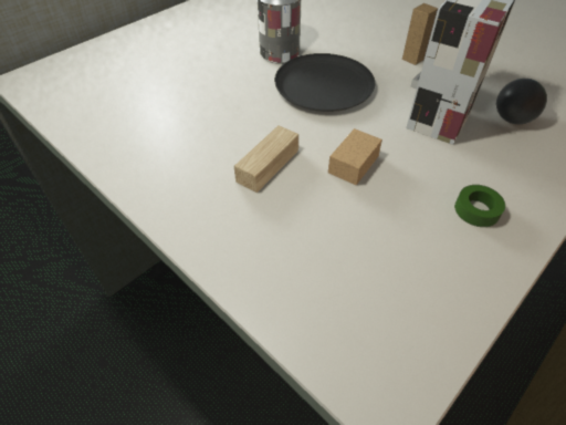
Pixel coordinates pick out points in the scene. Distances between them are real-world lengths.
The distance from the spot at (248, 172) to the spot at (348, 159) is 0.132 metres.
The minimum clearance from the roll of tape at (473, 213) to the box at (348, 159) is 0.120 metres.
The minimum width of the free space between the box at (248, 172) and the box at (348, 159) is 0.058 metres.
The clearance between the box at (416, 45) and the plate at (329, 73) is 0.087 metres.
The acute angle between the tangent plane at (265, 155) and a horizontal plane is 1 deg.
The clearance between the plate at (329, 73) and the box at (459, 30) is 0.074 metres.
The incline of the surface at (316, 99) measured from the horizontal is 0 deg.
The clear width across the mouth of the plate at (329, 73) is 0.162 metres.
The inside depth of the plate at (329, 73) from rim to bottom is 0.011 metres.
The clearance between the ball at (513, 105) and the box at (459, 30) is 0.029 metres.
